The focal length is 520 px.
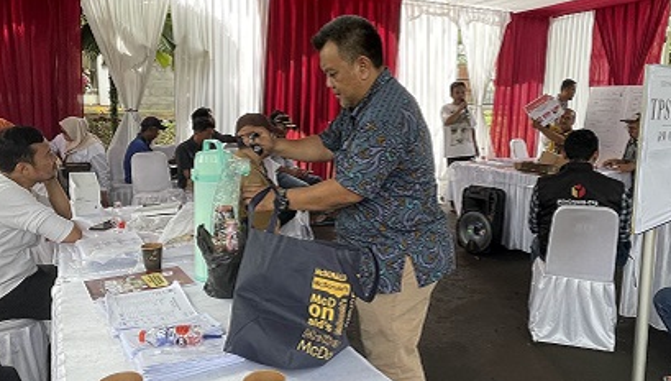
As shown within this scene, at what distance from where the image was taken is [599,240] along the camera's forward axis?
280cm

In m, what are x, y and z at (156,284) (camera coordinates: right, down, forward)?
(-0.57, 0.30, 1.82)

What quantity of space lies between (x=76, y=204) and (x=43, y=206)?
75cm

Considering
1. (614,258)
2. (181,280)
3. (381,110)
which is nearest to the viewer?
(381,110)

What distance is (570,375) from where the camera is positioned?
2726mm

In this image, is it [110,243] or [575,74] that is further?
[575,74]

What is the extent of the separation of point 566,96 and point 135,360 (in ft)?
17.3

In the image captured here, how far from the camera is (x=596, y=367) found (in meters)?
2.80

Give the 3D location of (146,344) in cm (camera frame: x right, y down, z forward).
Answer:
(-46, 37, 141)

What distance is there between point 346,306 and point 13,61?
17.5 feet

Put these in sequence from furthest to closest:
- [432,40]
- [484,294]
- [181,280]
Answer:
[432,40] > [484,294] > [181,280]

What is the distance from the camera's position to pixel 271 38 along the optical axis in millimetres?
6403

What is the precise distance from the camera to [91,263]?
2116 mm

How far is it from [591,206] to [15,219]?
2723mm

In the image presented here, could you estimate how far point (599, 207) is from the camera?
107 inches

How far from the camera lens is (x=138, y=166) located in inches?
151

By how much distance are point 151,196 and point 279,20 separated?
3.56 metres

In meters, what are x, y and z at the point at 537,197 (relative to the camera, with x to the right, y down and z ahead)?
(1.28, 0.04, 3.18)

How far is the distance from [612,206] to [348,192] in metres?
2.17

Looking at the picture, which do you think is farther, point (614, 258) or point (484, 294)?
point (484, 294)

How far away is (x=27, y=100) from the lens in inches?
212

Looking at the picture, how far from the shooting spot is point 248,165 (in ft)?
5.68

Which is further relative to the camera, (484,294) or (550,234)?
(484,294)
